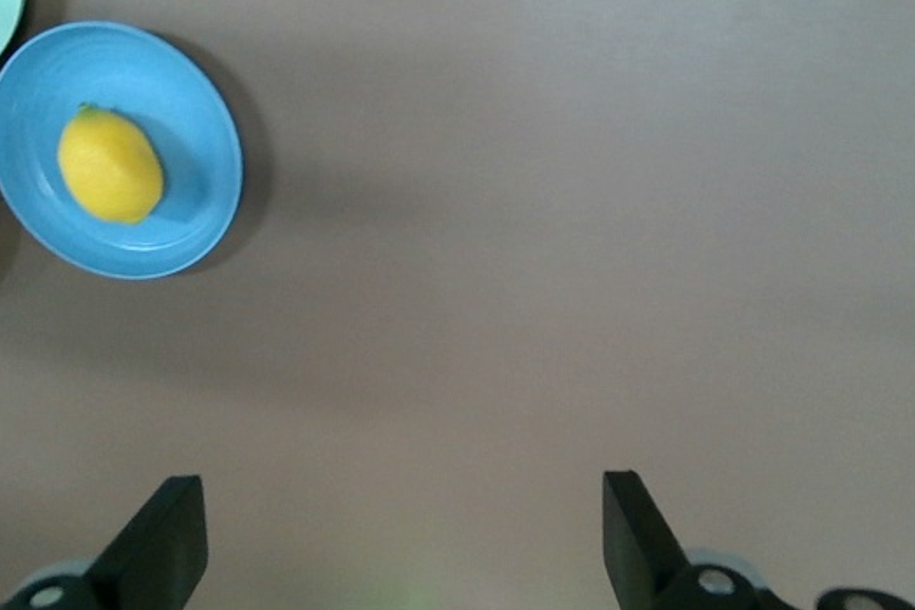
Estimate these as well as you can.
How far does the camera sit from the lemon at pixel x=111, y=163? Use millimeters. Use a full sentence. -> The lemon at pixel x=111, y=163 appears at a camera distance of 476 mm.
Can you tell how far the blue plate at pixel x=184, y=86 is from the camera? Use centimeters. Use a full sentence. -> From the lens, the blue plate at pixel x=184, y=86 is about 50.4 cm away.
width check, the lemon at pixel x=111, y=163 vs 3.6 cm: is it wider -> Yes.
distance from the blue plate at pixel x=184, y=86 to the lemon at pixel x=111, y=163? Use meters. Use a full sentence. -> In the real scene, the blue plate at pixel x=184, y=86 and the lemon at pixel x=111, y=163 are separated by 0.078 m, point to point.
